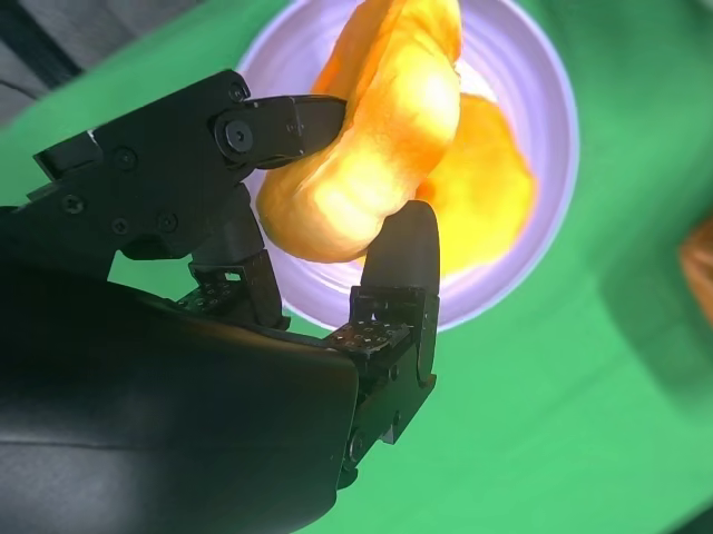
Prompt: What's the distance to the plate at 535,78 from the camera position in centimetres? No need to be exact.
Response: 23

Prompt: please estimate depth for pixel 500,216
(Unit: centimetres) No need to be exact.
Response: 24

Prompt: distance from the plate at 535,78 to pixel 586,328 in centimetres? No need to be exact.
Response: 18

Prompt: Report the depth value at pixel 671,397. (Unit: centimetres) No need to be exact.
Response: 34

